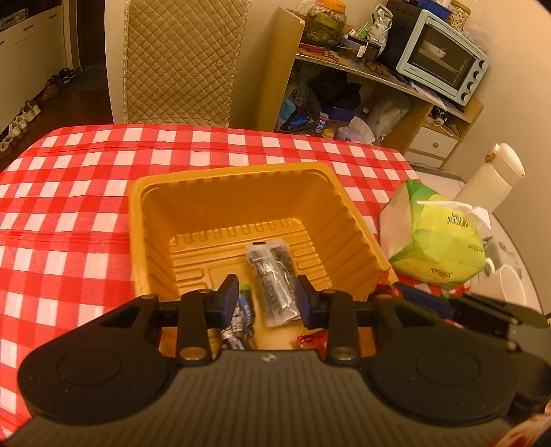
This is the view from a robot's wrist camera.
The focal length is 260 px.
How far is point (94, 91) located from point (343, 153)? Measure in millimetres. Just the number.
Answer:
2401
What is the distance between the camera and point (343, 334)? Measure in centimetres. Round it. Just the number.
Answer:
7
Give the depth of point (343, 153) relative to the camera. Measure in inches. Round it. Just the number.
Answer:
17
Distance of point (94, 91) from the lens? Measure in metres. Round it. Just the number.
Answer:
1.73
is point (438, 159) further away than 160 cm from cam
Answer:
no
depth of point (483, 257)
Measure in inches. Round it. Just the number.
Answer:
9
